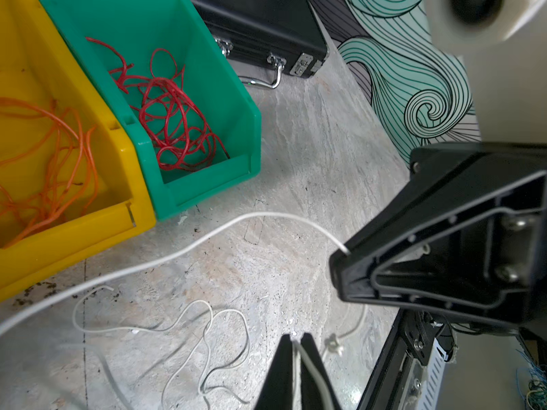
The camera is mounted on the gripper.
- Would lifting the yellow bin located at x=25, y=66 straight up in the picture leave it on the right side of the image? Format: JSON
- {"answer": "no"}
- If I add a logo on one half, which half makes it overlap the part of the yellow bin located at x=25, y=66, right or left? Format: JSON
- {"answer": "left"}
